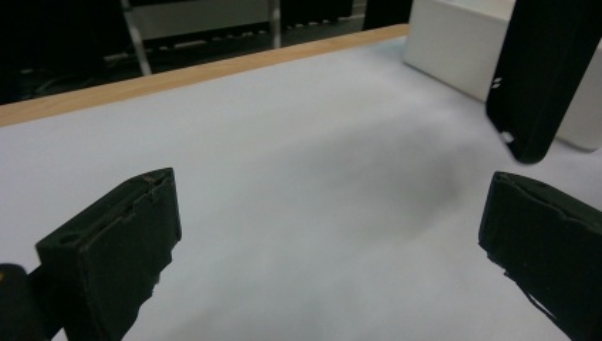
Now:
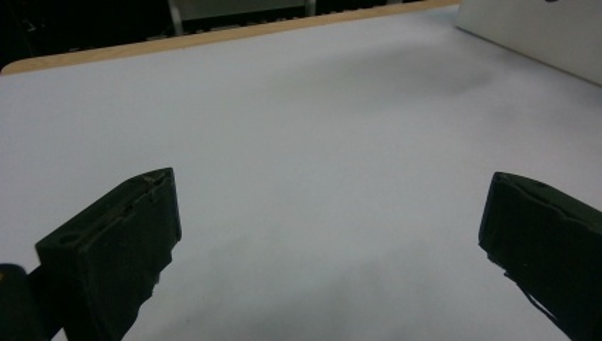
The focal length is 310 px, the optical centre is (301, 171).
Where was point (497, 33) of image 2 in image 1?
[442, 71]
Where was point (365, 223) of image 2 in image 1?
[296, 318]
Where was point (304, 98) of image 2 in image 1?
[245, 159]
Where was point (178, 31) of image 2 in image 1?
[139, 51]
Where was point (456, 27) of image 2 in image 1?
[404, 63]
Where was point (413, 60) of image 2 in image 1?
[360, 104]
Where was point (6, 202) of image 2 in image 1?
out of view
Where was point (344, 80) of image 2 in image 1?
[288, 133]
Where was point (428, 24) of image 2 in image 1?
[377, 59]
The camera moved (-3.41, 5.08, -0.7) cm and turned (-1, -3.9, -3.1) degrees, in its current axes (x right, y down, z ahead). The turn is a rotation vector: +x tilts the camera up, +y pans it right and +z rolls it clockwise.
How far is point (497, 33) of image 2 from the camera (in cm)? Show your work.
Same point in image 1: (442, 71)
Lens distortion: small
Corrected for the turn = (442, 71) rotated by (1, 3.9, 3.1) degrees = (475, 70)
Disparity in y = 70 - 33 = 37 px
Pixels from centre = 70 - 171 = -101 px
Depth = (focal length · move down - pixels from centre · move ahead) / disparity = (310 · 5.08 - (-101) · (-0.7)) / 37 = (1574.8 - 70.7) / 37 = 1504.1 / 37 = 40.7 cm
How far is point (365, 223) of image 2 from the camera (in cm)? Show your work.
Same point in image 1: (296, 318)
Lens distortion: small
Corrected for the turn = (296, 318) rotated by (1, 3.9, 3.1) degrees = (309, 312)
Disparity in y = 312 - 223 = 89 px
Pixels from centre = 312 - 171 = 141 px
Depth = (focal length · move down - pixels from centre · move ahead) / disparity = (310 · 5.08 - 141 · (-0.7)) / 89 = (1574.8 - (-98.7)) / 89 = 1673.5 / 89 = 18.8 cm
